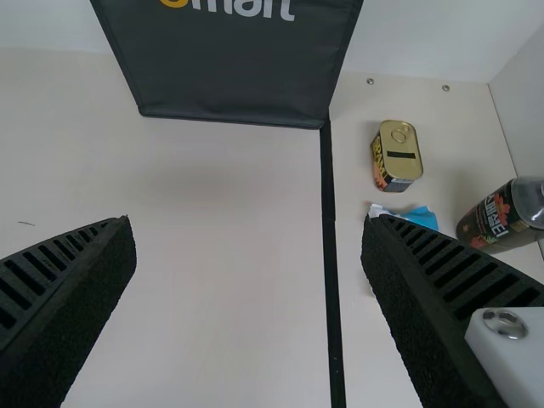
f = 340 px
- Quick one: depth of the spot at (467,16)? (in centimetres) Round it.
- 49 centimetres
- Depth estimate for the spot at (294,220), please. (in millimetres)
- 468 millimetres
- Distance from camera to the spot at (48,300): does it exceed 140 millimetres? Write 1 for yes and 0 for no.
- 0
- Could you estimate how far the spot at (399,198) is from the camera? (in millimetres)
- 494 millimetres
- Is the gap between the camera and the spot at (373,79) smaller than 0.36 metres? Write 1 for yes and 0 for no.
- 0
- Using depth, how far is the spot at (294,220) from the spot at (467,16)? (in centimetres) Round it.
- 40 centimetres
